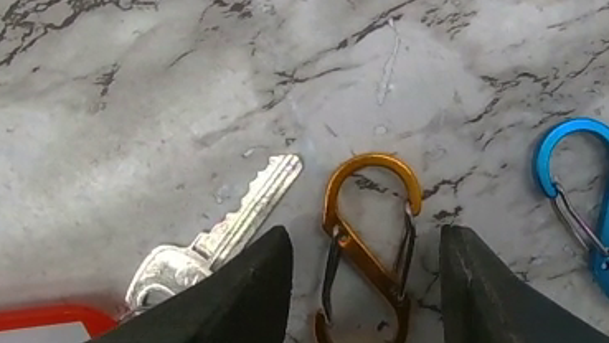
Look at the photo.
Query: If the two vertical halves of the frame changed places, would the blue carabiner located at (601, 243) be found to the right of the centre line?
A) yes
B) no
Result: B
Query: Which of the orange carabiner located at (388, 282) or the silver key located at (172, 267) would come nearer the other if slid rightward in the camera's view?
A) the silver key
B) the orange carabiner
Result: A
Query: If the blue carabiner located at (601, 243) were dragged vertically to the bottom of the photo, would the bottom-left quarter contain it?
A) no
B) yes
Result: A
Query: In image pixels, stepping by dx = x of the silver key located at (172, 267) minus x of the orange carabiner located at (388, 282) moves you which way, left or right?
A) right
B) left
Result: B
